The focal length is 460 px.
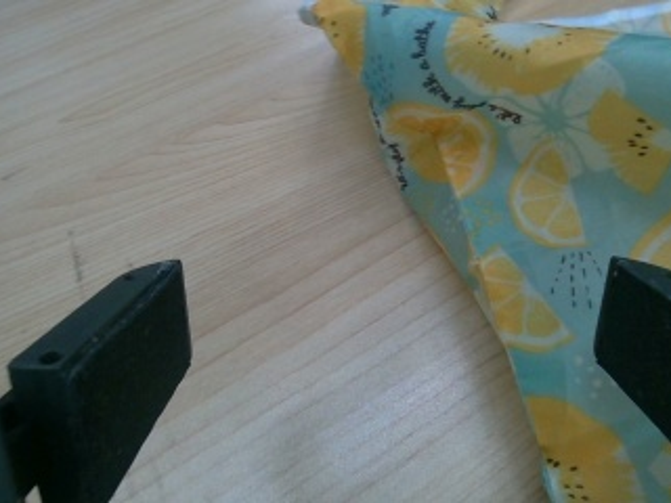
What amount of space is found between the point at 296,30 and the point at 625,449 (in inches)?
9.99

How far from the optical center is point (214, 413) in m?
0.151

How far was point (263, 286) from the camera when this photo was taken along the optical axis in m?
0.175

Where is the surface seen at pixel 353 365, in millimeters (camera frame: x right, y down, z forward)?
(6, 39, 155)

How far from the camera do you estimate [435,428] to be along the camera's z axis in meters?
0.142

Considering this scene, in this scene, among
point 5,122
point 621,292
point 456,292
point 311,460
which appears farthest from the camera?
point 5,122

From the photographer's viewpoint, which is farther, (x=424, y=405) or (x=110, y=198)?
(x=110, y=198)

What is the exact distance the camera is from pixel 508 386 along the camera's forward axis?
147 millimetres

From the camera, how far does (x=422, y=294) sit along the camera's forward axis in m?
0.167

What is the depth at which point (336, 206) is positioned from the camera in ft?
0.631

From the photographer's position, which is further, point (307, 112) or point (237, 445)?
point (307, 112)

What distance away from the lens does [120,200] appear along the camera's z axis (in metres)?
0.206

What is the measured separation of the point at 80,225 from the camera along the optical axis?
20.0 cm

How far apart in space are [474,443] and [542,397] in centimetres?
2.5

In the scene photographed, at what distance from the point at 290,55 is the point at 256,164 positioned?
82 millimetres

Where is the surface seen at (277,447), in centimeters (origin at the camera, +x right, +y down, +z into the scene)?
(-1.8, 6.2, 14.4)

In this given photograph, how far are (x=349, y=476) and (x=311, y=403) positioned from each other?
0.99 inches

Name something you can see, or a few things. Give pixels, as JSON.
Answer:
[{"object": "cloth", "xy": [571, 189]}]
